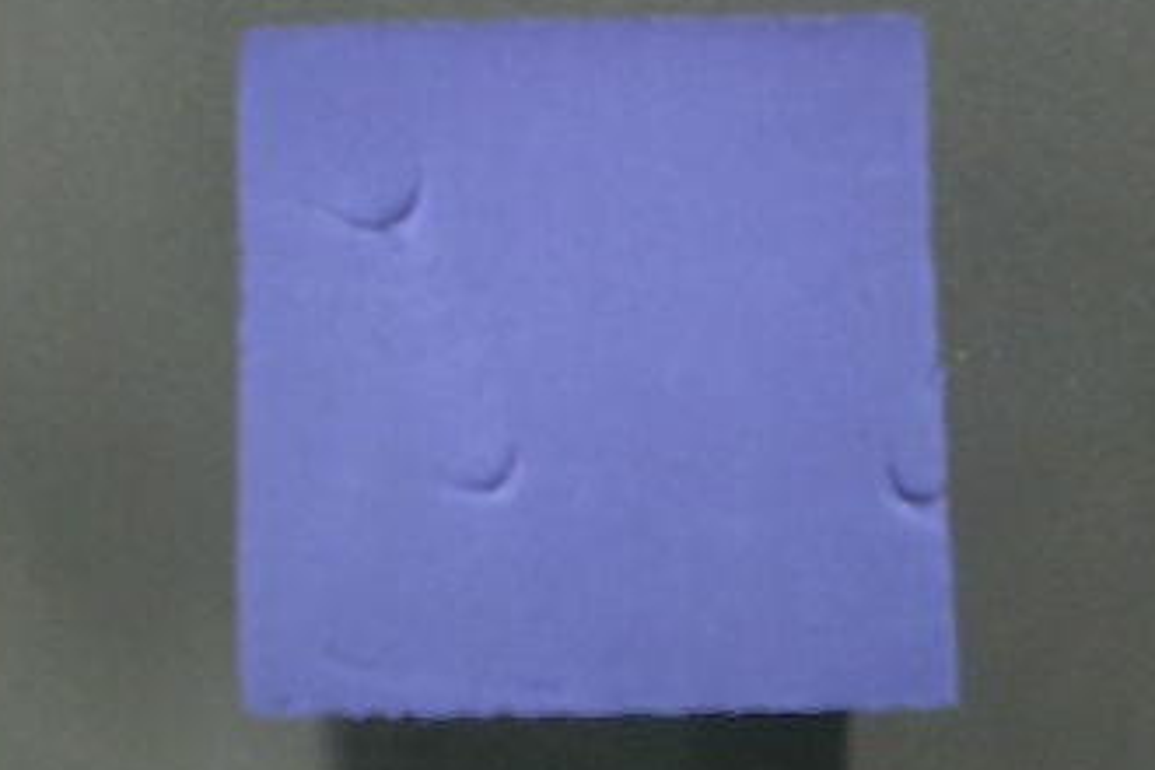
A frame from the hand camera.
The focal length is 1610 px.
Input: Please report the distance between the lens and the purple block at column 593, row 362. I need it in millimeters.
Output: 141mm.
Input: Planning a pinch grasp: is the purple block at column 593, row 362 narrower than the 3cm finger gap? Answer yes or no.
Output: No.
